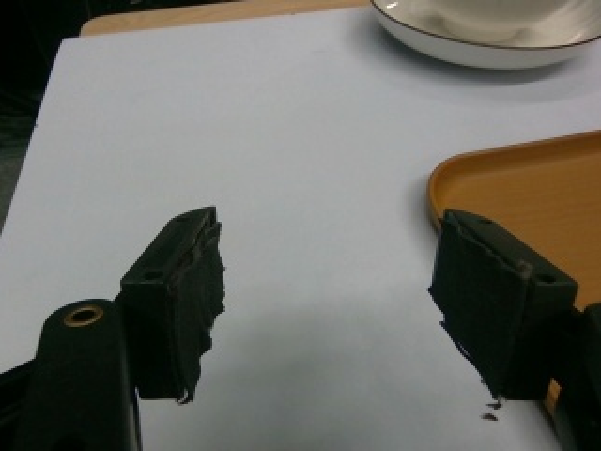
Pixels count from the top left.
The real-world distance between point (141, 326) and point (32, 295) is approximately 14 centimeters.
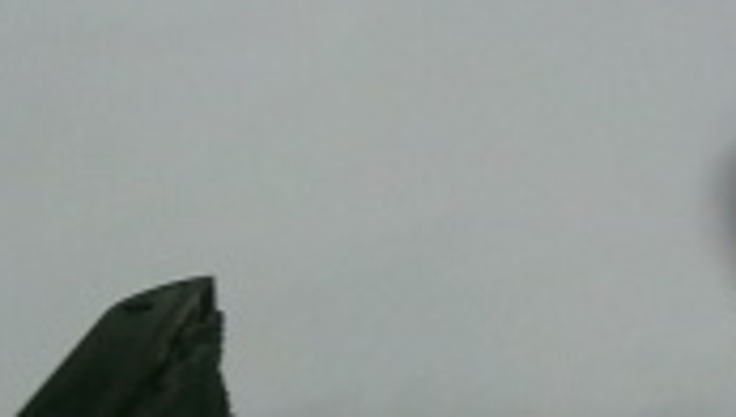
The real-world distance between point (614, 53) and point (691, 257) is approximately 7 centimeters.
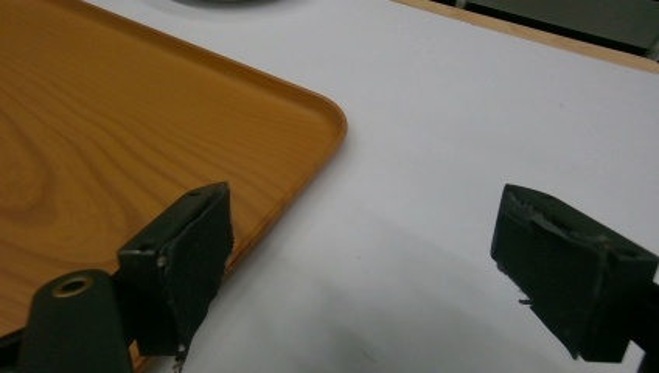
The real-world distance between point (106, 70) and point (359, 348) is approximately 25 centimeters.
